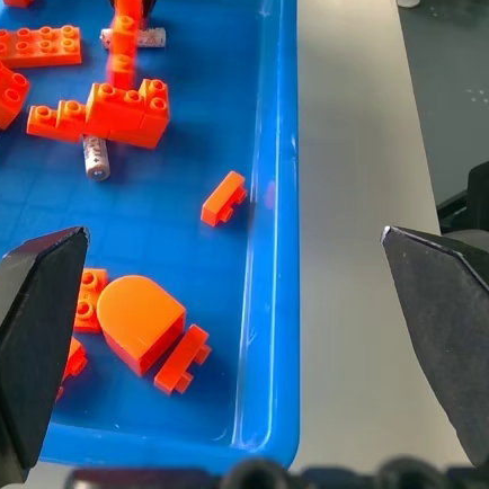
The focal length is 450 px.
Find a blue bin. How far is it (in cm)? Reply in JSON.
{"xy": [227, 5], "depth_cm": 34.6}
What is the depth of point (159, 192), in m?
0.252
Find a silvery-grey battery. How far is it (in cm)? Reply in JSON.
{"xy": [94, 145], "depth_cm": 25.1}
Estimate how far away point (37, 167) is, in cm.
25.7
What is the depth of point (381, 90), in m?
0.318
